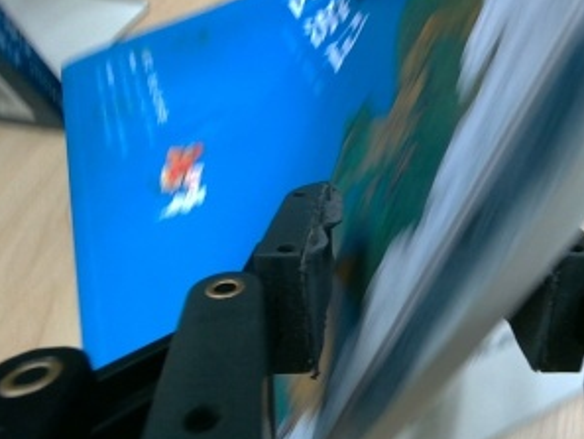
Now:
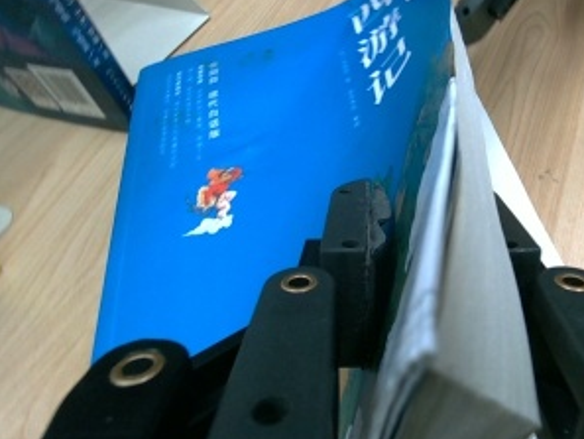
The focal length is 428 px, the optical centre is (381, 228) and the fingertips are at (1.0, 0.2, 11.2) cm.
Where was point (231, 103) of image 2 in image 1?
[172, 86]
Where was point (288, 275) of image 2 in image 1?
[214, 281]
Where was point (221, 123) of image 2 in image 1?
[167, 106]
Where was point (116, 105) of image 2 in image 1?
[45, 102]
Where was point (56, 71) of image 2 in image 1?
out of view
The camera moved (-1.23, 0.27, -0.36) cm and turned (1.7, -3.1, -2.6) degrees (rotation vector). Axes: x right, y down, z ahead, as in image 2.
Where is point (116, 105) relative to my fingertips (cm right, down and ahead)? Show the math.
In image 1: (45, 102)
Lens distortion: small
With the camera's turn undone = (45, 102) rotated by (-1.7, 3.1, 2.6) degrees = (89, 106)
Disparity in x = 89 - 116 = -27 px
Pixels from centre = 89 - 381 = -292 px
Depth = (focal length · move right - pixels from centre · move ahead) / disparity = (428 · (-1.23) - (-292) · (-0.36)) / (-27) = (-526.44 - 105.12) / (-27) = -631.56 / (-27) = 23.4 cm
Right of the camera = (x - centre x) · depth / focal length = (116 - 381) · 23.4 / 428 = -14.5 cm
Down from the camera = (y - centre y) · depth / focal length = (105 - 228) · 23.4 / 428 = -6.7 cm
From the fingertips = (right, down, depth) - fingertips = (-14.5, -6.7, 23.4) - (1.0, 0.2, 11.2) = (-15.5, -6.9, 12.2) cm
Between the fingers? no
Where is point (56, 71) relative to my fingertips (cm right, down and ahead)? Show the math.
In image 1: out of view, so can't triangulate
Depth ≈ 22.4 cm
Right of the camera ≈ -17.2 cm
Down from the camera ≈ -8.3 cm
From the fingertips = (right, down, depth) - fingertips = (-17.2, -8.3, 22.4) - (1.0, 0.2, 11.2) = (-18.2, -8.5, 11.2) cm
Between the fingers? no
